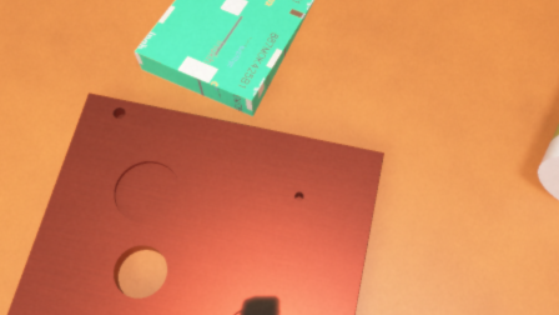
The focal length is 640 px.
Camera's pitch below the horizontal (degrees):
68 degrees
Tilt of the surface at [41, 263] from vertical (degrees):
90 degrees
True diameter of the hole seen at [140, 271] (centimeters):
3 centimeters
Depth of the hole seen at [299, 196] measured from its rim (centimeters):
1 centimeter
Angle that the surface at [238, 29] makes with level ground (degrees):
12 degrees
